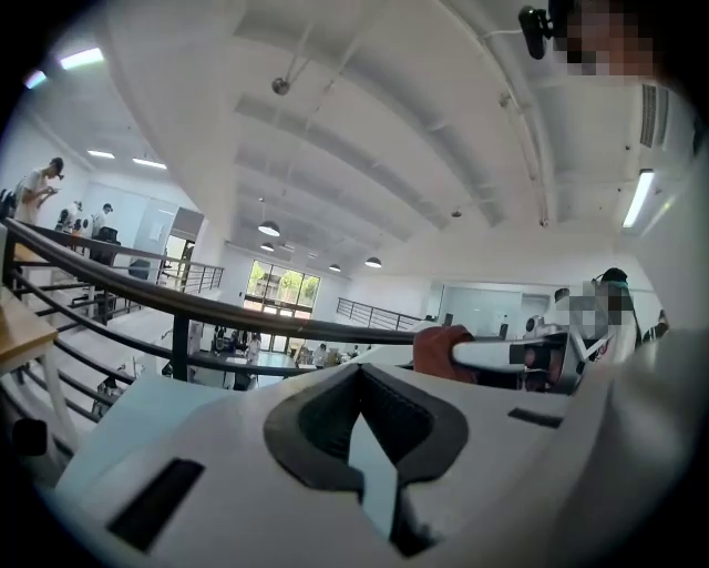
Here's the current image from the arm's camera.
**Compute the depth difference, the surface at (346,297) minus the cloth seen at (439,351). [cm] Answer in a sentence.**
Depth difference is 707cm.

**Guess how far the surface at (506,249) is from the lens. [cm] Tell me briefly.**
Roughly 341cm.

**What's farther from the viewpoint: the surface at (440,227) or the surface at (332,434)? Answer in a sentence.**
The surface at (440,227) is further.

**Say the depth of the surface at (424,267). [cm] Tell me briefly.**
Somewhere near 509cm.

**The surface at (433,141) is it farther from camera than the surface at (208,330)?**
No.

**What's the 3D distance the cloth seen at (439,351) to the surface at (208,330)? [cm] Tell me briefly.**
roughly 731cm

